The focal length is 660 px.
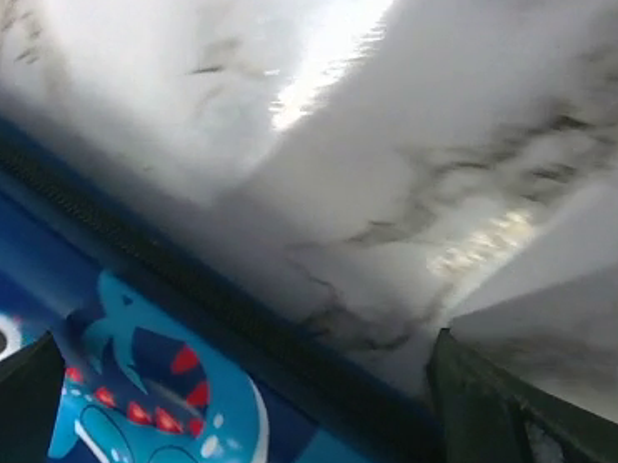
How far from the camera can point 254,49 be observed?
0.441 ft

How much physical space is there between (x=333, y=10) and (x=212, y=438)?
92 millimetres

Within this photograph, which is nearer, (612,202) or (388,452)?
(612,202)

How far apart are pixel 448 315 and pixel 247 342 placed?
1.79 inches

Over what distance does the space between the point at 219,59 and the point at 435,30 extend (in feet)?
0.15

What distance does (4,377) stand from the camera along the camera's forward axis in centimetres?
11.3

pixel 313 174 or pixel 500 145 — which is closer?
pixel 500 145

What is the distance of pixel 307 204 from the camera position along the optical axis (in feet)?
0.49

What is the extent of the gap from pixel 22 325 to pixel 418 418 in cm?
9.8

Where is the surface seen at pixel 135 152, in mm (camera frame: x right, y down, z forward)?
(-44, -20, 167)

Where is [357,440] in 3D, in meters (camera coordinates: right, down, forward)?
(0.010, 0.044, 0.137)

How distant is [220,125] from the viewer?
0.15 meters

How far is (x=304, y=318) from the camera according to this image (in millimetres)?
169

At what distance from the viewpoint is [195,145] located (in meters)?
0.15

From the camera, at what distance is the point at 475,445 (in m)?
0.12

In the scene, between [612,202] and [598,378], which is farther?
[598,378]

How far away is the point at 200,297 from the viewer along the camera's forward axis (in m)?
0.15

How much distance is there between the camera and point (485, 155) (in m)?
0.12

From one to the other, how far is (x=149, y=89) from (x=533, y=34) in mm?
86

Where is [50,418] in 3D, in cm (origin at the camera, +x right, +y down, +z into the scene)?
(-5.6, 4.0, 13.6)

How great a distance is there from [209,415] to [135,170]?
6.8 centimetres
